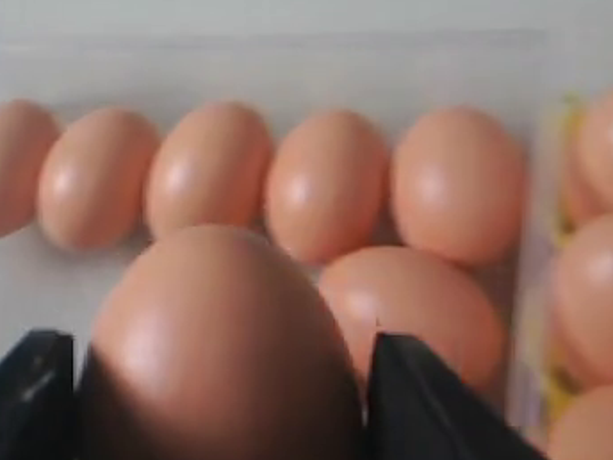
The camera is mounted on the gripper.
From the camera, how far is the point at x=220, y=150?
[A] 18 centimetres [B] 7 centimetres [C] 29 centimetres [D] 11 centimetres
C
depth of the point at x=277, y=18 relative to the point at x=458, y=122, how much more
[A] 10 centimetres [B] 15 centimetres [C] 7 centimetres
A
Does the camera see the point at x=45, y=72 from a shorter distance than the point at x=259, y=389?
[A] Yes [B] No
B
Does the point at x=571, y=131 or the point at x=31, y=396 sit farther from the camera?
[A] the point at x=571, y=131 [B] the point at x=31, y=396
A
